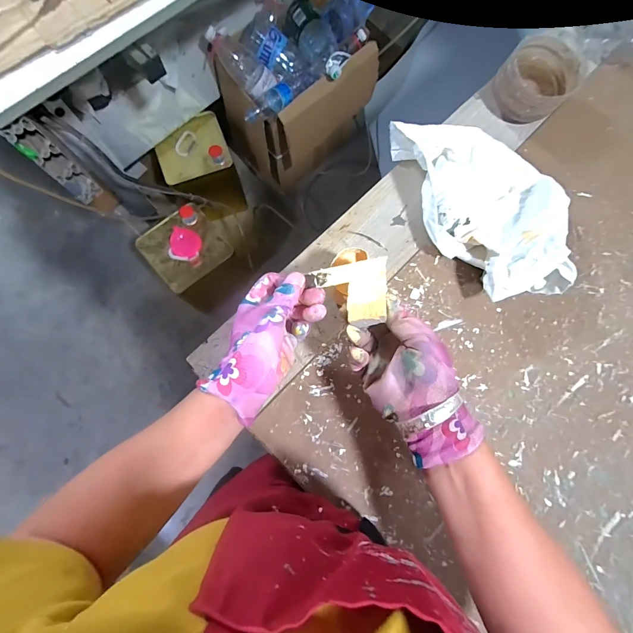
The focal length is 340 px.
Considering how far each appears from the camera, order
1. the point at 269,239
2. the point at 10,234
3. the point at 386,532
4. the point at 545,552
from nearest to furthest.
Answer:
1. the point at 545,552
2. the point at 386,532
3. the point at 269,239
4. the point at 10,234

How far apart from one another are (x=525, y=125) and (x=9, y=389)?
1.867 m

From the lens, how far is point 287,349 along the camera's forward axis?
1.137ft

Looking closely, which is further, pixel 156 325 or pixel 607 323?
pixel 156 325

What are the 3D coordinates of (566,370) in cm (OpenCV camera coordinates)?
(32.2, 6.9, 43.2)

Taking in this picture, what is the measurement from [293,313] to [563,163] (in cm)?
47.4

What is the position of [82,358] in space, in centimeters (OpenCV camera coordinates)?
(-96.4, 17.3, 138.3)

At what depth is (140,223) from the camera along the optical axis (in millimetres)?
1508

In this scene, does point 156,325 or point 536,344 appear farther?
point 156,325

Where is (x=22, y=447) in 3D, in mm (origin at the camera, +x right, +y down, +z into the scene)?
(-1138, 505, 1298)

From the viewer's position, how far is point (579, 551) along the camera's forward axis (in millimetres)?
384

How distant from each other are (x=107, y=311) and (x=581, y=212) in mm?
1563

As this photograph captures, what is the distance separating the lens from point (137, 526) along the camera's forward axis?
0.862ft

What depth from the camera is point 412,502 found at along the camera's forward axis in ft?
1.278

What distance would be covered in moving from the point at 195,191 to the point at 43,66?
69.9cm

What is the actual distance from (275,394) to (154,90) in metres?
1.081

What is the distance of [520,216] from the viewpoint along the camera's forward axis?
43.2cm

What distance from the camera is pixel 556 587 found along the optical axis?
226mm

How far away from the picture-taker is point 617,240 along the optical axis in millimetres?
474

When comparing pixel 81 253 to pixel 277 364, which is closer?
pixel 277 364

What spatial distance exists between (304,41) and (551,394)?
3.882 ft

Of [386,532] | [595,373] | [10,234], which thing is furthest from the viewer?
[10,234]

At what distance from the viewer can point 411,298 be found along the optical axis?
44.5 centimetres
